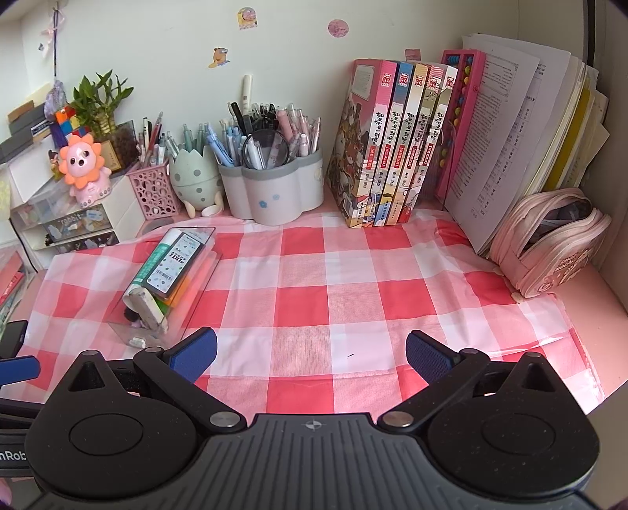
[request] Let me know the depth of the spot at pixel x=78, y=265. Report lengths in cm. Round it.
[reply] 34 cm
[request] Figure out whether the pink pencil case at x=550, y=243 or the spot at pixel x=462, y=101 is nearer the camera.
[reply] The pink pencil case at x=550, y=243
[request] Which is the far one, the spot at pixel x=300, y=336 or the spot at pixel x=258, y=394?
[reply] The spot at pixel x=300, y=336
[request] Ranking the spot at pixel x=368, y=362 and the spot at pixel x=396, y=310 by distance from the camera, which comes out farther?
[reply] The spot at pixel x=396, y=310
